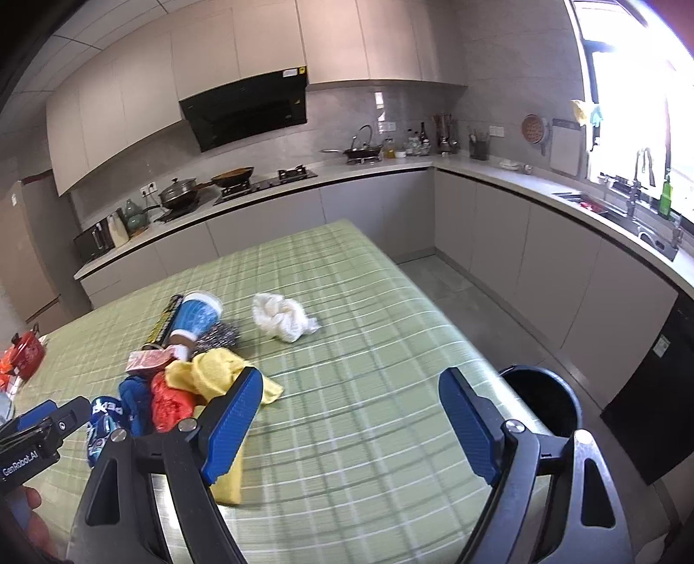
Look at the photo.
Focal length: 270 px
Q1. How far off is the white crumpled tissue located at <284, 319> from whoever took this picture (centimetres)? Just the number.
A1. 33.4

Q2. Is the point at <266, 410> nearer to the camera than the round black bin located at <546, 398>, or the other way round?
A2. point at <266, 410>

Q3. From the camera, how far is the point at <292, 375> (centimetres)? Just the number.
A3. 30.0

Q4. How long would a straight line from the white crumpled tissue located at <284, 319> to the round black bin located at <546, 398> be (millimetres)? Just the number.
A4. 555

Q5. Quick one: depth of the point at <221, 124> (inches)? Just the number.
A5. 57.9

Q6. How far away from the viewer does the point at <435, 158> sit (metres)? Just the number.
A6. 1.843

